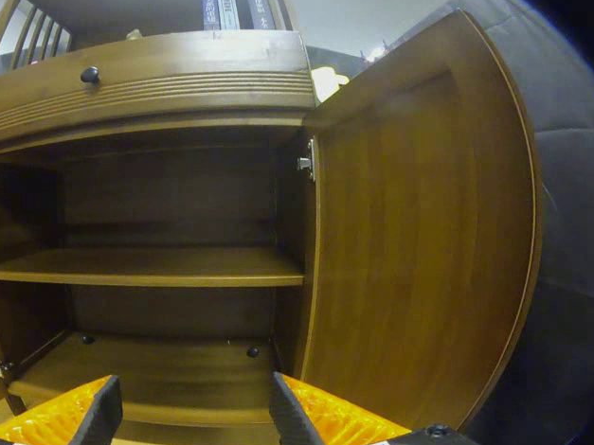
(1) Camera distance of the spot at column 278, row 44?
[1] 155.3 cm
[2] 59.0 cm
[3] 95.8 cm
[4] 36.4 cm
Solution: 4
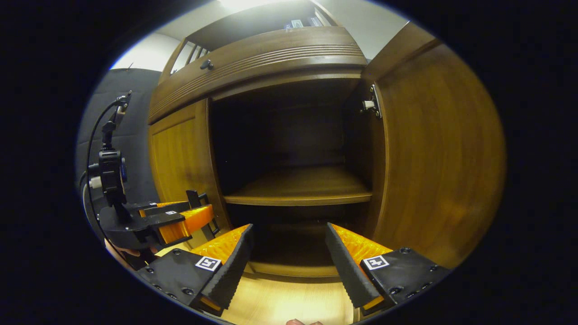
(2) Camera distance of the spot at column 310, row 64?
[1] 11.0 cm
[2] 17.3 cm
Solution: 2
